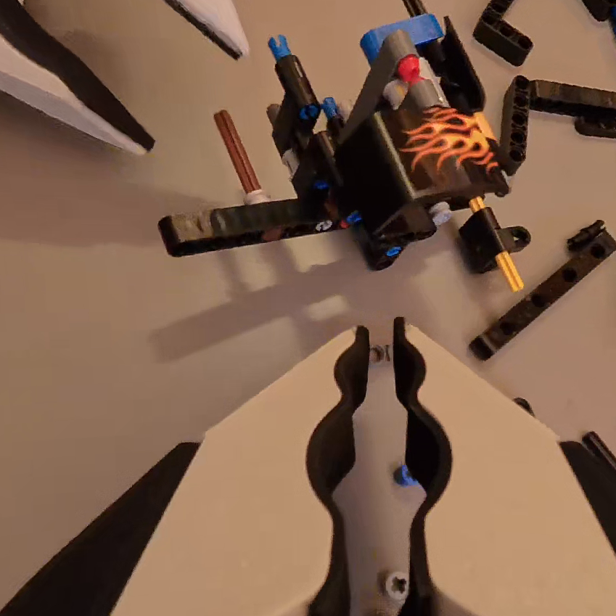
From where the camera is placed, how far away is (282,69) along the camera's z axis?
0.163m

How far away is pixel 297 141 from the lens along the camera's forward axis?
168 mm

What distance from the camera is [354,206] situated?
0.503 ft

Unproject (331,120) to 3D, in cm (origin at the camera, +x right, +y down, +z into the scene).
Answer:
(0.8, -4.7, 16.2)

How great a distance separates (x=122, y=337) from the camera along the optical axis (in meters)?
0.176

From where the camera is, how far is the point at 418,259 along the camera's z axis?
19.8 cm

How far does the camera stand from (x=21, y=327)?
17.4 centimetres

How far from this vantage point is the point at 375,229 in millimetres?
149

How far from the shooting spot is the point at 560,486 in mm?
79

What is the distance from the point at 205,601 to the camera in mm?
67
